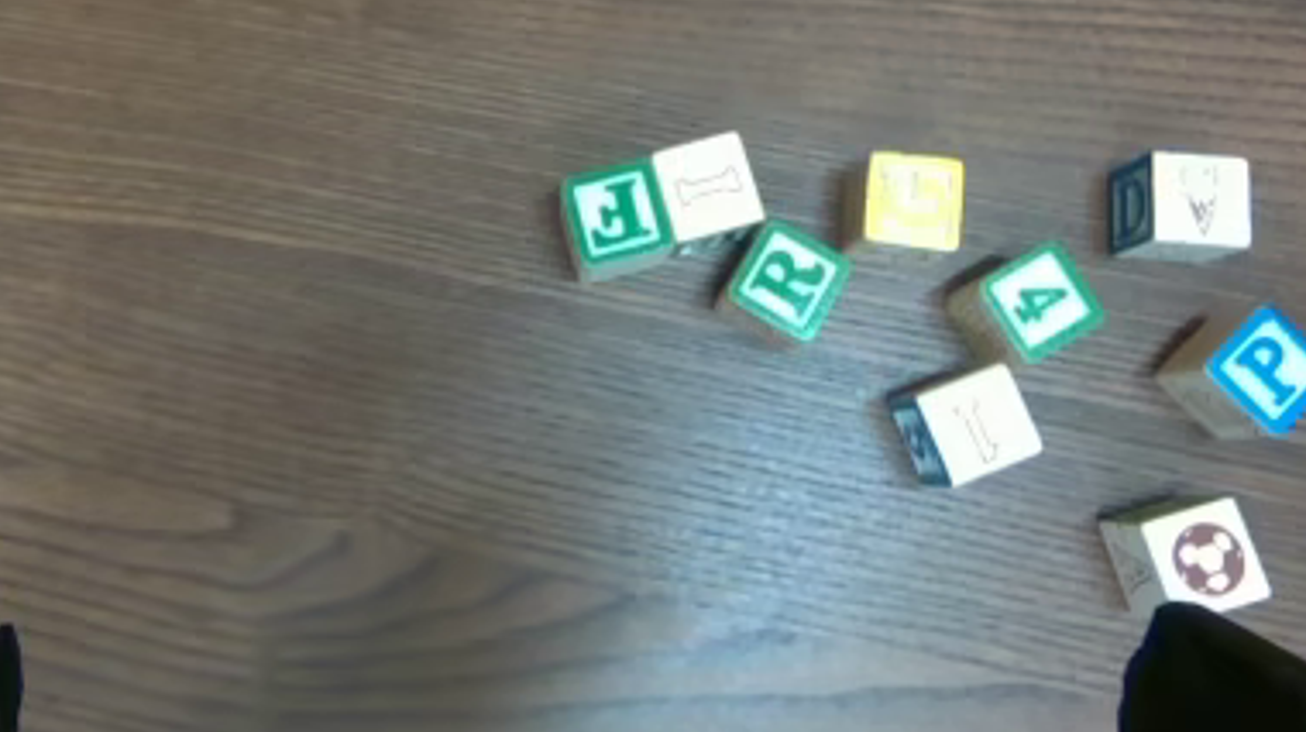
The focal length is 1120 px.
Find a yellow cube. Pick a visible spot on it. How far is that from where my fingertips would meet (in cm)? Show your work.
Where the fingertips would meet: at (517, 665), depth ≈ 9.5 cm
Yellow cube: at (905, 214), depth ≈ 35.5 cm
Forward = object depth - fingertip depth = 35.5 - 9.5 = 26.0 cm
Right of the fingertips ≈ 12.1 cm
Down from the fingertips ≈ -5.1 cm
Total distance = √(forward² + right² + down²) = √(26.0² + 12.1² + (-5.1)²) = 29.1 cm
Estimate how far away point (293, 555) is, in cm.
36.7
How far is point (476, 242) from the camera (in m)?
0.387
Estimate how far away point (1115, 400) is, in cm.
37.4
